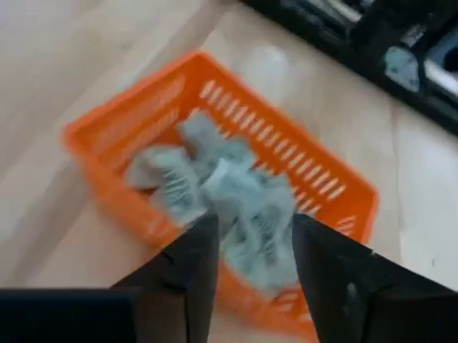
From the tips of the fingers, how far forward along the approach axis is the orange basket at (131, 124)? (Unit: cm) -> Looks like 6.9 cm.
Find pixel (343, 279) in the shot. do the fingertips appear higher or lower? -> The fingertips are higher in the shot.
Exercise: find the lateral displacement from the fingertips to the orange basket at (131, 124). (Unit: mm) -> Close to 61 mm to the left.
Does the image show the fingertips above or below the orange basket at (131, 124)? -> In the image, the fingertips are below the orange basket at (131, 124).
